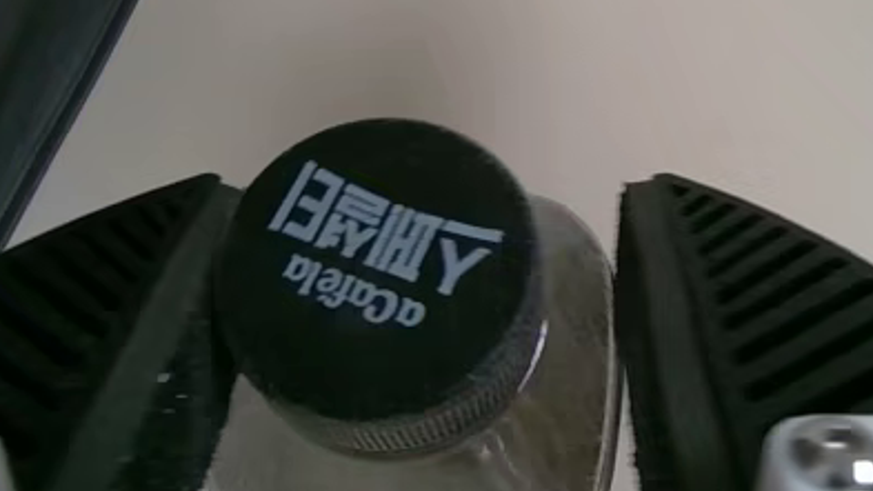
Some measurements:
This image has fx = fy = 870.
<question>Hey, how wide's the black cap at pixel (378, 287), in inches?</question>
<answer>1.5 in</answer>
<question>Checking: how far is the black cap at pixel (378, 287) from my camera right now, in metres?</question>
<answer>0.100 m</answer>
